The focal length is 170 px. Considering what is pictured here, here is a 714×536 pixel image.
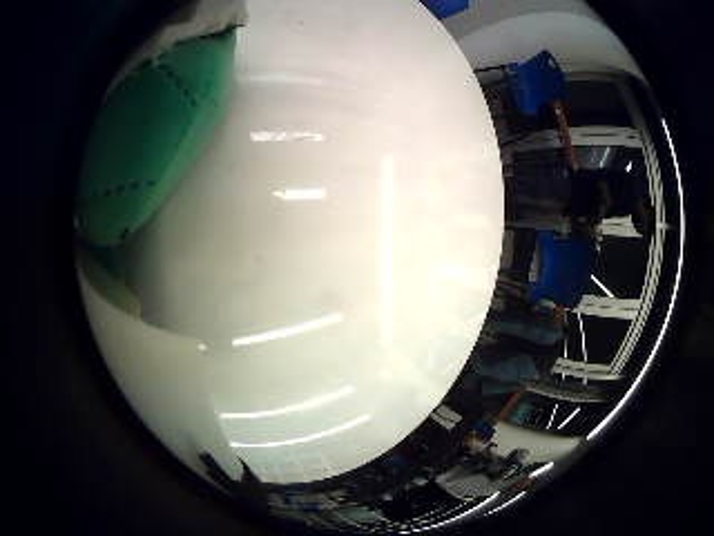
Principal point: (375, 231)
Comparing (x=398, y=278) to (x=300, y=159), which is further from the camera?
(x=398, y=278)

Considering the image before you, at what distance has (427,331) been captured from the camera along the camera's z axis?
14.2 cm

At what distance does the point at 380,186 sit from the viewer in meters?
0.103

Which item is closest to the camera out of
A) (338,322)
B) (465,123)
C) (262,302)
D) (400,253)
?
(262,302)

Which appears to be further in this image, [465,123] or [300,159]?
[465,123]

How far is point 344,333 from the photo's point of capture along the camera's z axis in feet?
0.311

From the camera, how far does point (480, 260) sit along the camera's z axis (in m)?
0.191

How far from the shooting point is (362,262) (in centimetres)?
9.9

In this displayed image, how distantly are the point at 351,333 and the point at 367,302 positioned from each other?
24 mm

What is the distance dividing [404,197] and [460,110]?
145 millimetres

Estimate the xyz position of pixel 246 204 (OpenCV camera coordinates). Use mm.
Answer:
(-61, -11, 64)

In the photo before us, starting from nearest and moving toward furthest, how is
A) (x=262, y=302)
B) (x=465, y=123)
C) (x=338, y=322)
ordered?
(x=262, y=302)
(x=338, y=322)
(x=465, y=123)

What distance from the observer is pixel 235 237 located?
61mm

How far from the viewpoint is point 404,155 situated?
0.113 metres

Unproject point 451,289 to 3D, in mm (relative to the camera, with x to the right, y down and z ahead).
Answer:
(77, 64, 157)

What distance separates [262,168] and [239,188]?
0.014 m

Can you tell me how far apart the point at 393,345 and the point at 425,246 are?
0.283 feet

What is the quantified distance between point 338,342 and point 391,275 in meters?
0.058

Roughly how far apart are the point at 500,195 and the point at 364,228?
0.250m

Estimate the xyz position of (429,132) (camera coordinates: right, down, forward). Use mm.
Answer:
(44, -81, 126)

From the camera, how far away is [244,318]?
0.207 ft

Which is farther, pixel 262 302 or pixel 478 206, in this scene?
pixel 478 206

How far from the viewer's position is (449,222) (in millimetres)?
146
